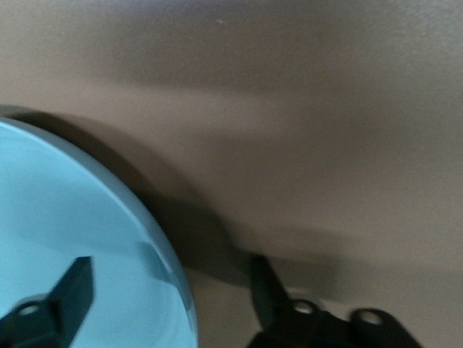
**Question:** What move in the plane normal to the approach direction makes the tool tip face the blue plate seen at column 22, row 211 head-on, in centimeters? Positive means right and up.
**Answer:** -8.4, 2.1

**Question:** The blue plate seen at column 22, row 211: still ahead of the fingertips after they advance 0.91 centimeters in the direction they face? Answer yes or no.
**Answer:** Yes

